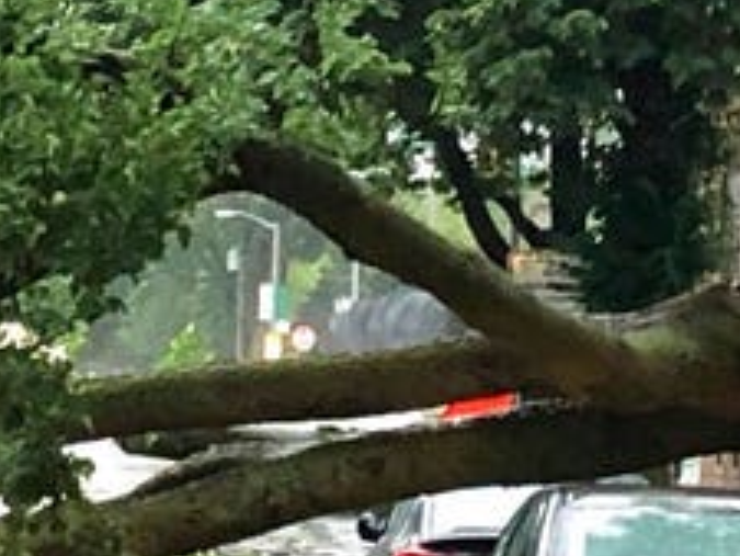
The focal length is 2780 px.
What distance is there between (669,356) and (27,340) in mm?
3682

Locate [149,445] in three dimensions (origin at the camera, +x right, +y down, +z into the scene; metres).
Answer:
(-1.11, 0.84, 14.02)

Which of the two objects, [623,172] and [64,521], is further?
[623,172]

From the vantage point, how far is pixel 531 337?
11.9m

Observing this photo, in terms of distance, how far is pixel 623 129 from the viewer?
32764 mm

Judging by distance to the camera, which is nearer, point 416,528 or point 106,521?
point 106,521

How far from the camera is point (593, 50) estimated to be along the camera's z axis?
29.7 meters

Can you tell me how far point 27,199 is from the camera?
874cm

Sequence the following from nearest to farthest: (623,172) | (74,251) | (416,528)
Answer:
1. (74,251)
2. (416,528)
3. (623,172)

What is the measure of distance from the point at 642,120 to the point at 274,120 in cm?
2271

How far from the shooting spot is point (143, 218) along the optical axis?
894 cm

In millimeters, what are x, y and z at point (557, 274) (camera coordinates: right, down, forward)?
(2482, -45, 36795)

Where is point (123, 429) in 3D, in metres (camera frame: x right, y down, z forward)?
(-1.06, 0.65, 12.03)

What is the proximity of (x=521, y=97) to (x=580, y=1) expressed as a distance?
122 cm

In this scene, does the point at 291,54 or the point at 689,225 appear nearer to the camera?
the point at 291,54

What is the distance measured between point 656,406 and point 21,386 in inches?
153

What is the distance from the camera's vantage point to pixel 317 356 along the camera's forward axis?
501 inches

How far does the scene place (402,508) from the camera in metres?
17.5

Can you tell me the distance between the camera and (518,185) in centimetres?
3580

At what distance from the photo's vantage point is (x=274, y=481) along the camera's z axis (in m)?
12.7

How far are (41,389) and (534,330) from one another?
9.78ft

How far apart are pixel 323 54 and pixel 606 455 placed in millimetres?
3803

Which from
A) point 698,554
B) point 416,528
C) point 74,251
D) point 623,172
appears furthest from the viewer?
point 623,172
